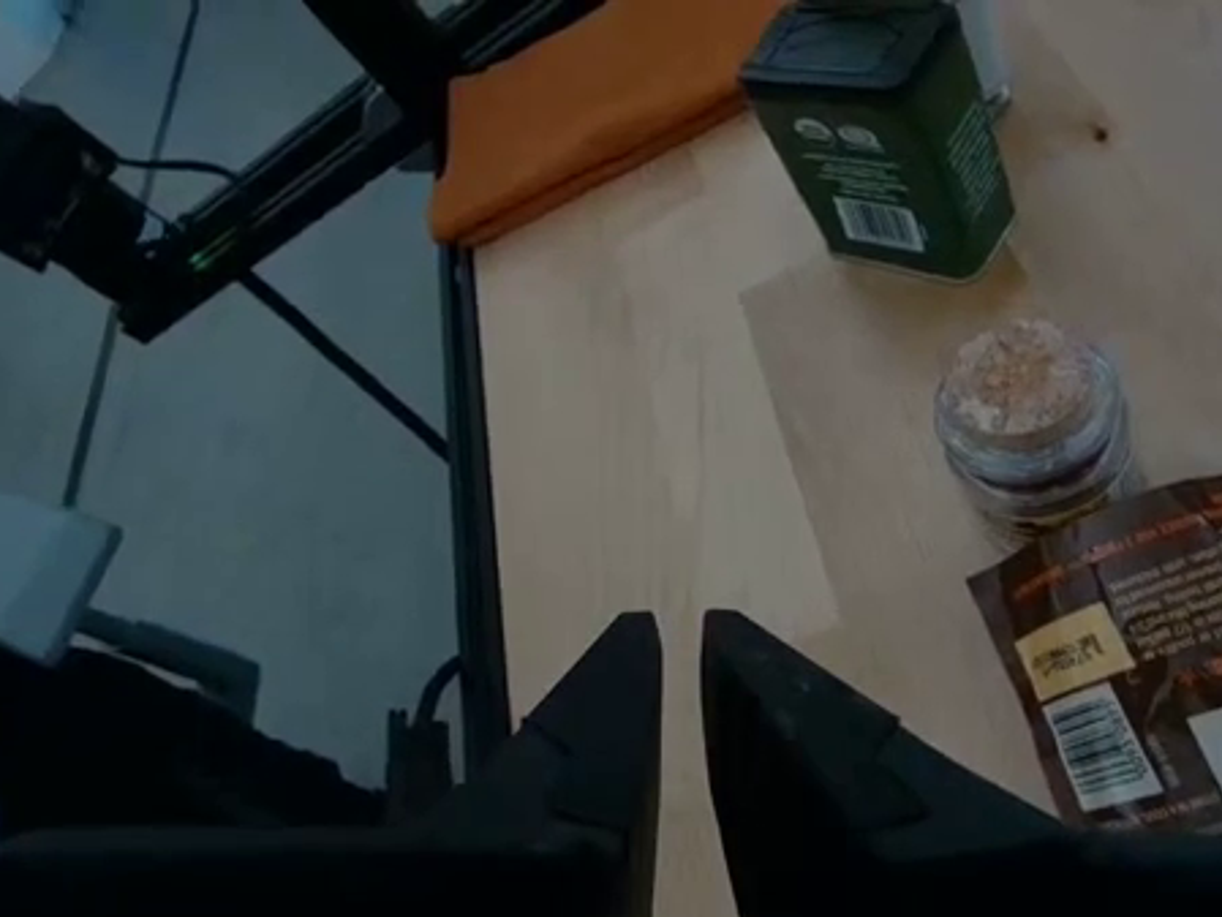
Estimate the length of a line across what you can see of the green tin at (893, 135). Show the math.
Actual size ≈ 6.0 cm
Opposite edges: (787, 170), (989, 105)
Apparent size = √((989 − 787)² + (170 − 105)²) = 212 px
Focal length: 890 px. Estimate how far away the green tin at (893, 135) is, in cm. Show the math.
Distance = focal length × actual size ÷ apparent size = 890 × 6.0 ÷ 212 = 25.2 cm
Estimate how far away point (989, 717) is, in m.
0.22
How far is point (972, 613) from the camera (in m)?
0.23
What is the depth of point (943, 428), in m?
0.21
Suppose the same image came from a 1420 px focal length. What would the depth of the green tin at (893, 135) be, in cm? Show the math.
Distance = focal length × actual size ÷ apparent size = 1420 × 6.0 ÷ 212 = 40.2 cm
